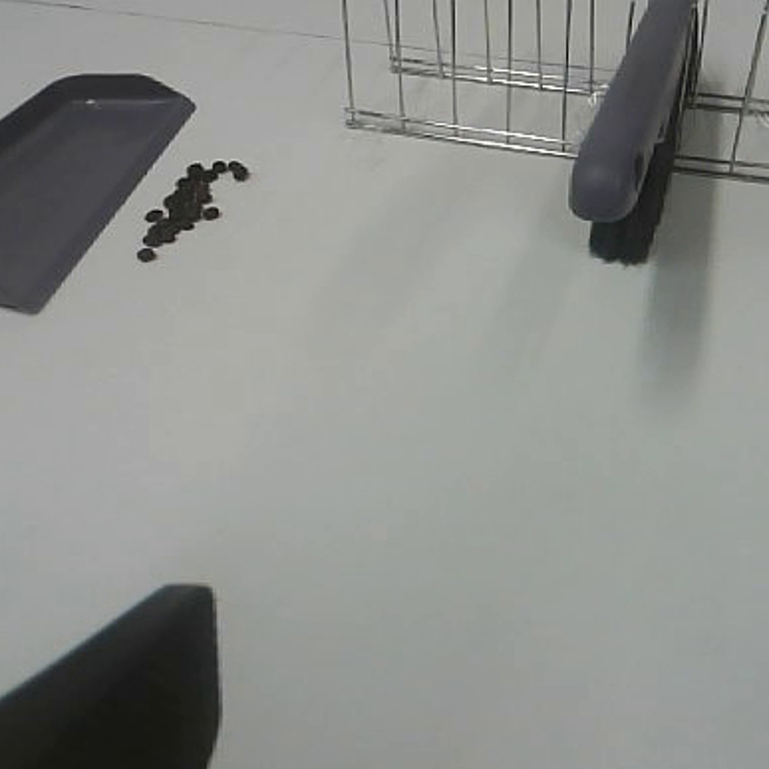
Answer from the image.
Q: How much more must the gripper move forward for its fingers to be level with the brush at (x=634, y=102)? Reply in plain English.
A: Close to 35.8 cm.
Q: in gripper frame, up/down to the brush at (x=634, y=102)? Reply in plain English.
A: Roughly 3.5 cm up.
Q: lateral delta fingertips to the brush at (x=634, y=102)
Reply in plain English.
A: 5.3 cm to the right.
